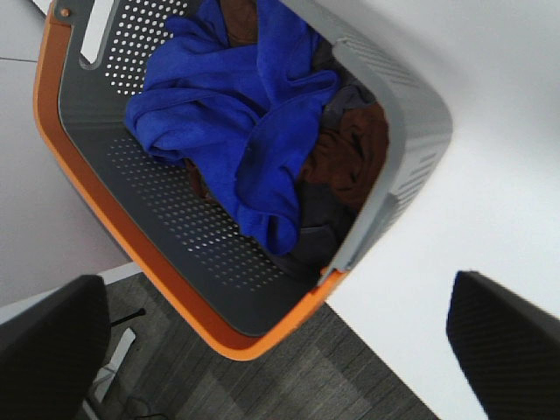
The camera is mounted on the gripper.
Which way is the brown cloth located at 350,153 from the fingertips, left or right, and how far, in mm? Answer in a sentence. Taken left-right from the claw, the brown cloth located at 350,153 is located 76 mm to the right.
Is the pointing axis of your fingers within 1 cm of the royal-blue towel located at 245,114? Nope
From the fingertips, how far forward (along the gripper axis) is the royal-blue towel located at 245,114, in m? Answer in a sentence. The fingertips would draw level with the royal-blue towel located at 245,114 after a forward move of 0.365 m.
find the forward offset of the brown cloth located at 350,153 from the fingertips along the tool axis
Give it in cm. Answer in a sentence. Projected onto the approach axis, the distance from the fingertips to the brown cloth located at 350,153 comes to 31.2 cm.
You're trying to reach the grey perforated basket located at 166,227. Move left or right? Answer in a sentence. To bring the tool in line with the grey perforated basket located at 166,227, nudge it left.
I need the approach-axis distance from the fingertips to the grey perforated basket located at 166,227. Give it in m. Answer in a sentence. Looking down the gripper's axis, the fingertips are behind the grey perforated basket located at 166,227 by 0.313 m.
